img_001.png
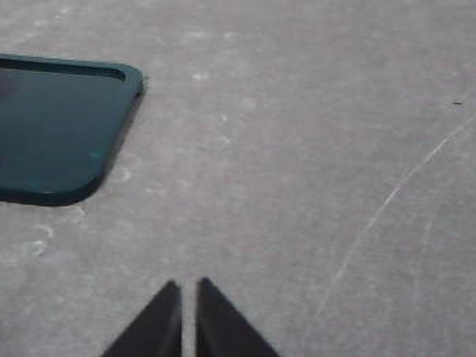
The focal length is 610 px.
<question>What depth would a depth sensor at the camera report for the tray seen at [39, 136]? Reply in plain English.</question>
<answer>The camera is 0.367 m from the tray seen at [39, 136].</answer>
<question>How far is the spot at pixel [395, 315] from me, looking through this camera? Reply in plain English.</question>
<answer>That's 0.281 m.</answer>
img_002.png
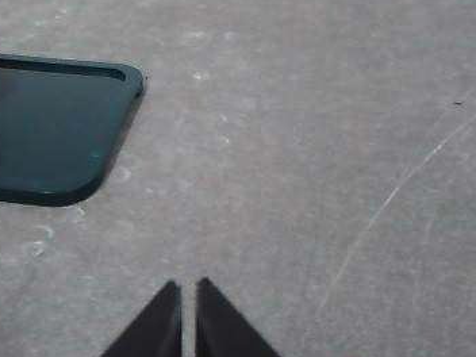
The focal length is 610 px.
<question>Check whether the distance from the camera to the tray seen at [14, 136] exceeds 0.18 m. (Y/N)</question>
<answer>Y</answer>
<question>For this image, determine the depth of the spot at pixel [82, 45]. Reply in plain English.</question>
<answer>Roughly 0.487 m.</answer>
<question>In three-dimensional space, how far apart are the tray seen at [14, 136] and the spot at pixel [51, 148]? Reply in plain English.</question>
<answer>0.029 m or so.</answer>
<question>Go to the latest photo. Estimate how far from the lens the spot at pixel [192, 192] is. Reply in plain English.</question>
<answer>0.341 m from the camera.</answer>
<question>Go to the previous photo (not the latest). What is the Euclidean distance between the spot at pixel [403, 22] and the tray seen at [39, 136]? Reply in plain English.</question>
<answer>Roughly 0.365 m in a straight line.</answer>
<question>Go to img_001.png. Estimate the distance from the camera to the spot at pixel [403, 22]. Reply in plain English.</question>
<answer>The spot at pixel [403, 22] sits about 0.576 m away.</answer>
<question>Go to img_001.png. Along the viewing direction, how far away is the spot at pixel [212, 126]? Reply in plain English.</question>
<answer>That's 0.401 m.</answer>
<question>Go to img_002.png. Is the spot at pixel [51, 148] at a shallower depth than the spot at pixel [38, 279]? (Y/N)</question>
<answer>N</answer>
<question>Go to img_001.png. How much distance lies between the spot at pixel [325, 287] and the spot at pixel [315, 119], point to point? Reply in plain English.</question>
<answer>Around 0.156 m, point to point.</answer>
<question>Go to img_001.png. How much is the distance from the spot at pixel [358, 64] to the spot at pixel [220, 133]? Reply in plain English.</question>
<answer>Approximately 0.158 m.</answer>
